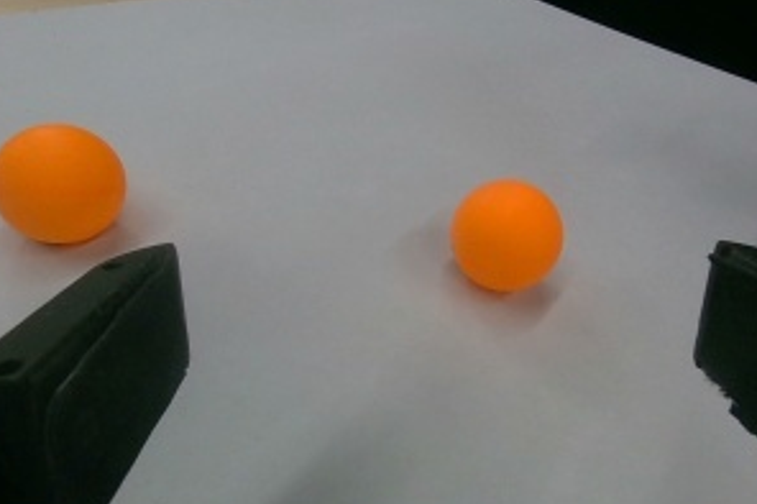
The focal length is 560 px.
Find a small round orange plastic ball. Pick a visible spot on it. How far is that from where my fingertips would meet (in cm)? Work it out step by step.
Where the fingertips would meet: at (431, 267), depth: about 11.4 cm
Small round orange plastic ball: at (57, 180), depth: about 17.2 cm
Ahead = object depth - fingertip depth = 17.2 - 11.4 = 5.8 cm
Right of the fingertips: about -11.1 cm
Down from the fingertips: about -2.3 cm
Distance = sqrt(ahead^2 + right^2 + down^2) = sqrt(5.8^2 + (-11.1)^2 + (-2.3)^2) = 12.7 cm
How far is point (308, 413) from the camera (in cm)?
15.7
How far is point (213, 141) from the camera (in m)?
0.255
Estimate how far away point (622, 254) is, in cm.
23.8
